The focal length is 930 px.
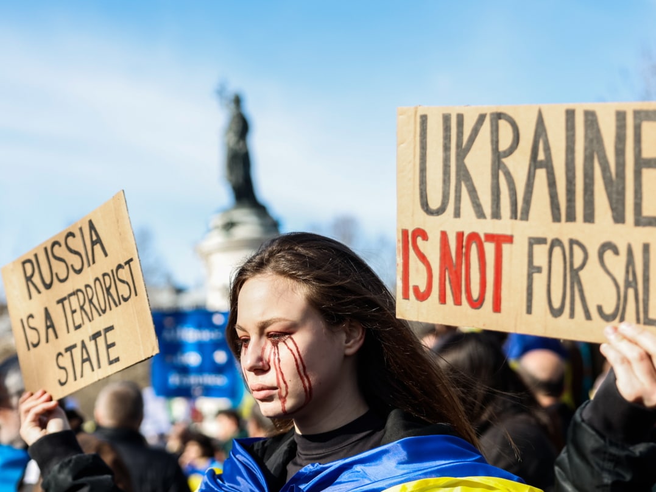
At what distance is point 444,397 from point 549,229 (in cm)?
65

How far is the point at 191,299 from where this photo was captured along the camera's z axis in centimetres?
5445

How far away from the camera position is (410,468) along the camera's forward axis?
6.67 ft

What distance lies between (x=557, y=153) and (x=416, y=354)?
724 millimetres

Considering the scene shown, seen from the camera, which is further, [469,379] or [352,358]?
[469,379]

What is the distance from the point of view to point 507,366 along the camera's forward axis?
3704 mm

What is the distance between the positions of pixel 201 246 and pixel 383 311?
18155 mm

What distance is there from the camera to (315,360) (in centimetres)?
225

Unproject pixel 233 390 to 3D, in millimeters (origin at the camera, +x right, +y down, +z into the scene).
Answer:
(-1199, 1829, 11820)

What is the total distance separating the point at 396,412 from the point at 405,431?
0.09 metres

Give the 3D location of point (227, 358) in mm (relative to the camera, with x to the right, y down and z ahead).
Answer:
(-1275, 1434, 11812)

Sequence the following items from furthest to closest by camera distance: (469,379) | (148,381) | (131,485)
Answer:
1. (148,381)
2. (131,485)
3. (469,379)

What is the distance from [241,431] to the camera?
1089cm

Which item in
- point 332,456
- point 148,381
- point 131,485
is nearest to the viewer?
point 332,456

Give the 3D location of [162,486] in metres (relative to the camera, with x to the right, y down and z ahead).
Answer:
(-0.84, 1.22, 4.70)

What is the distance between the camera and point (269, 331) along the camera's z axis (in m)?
2.28

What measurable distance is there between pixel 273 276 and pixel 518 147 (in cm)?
73

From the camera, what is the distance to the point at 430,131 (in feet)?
6.91

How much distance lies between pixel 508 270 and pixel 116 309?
1.32 m

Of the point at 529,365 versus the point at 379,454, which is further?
the point at 529,365

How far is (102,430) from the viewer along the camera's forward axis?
16.6 feet

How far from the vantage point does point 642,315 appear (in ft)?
5.84

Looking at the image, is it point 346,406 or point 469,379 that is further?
point 469,379
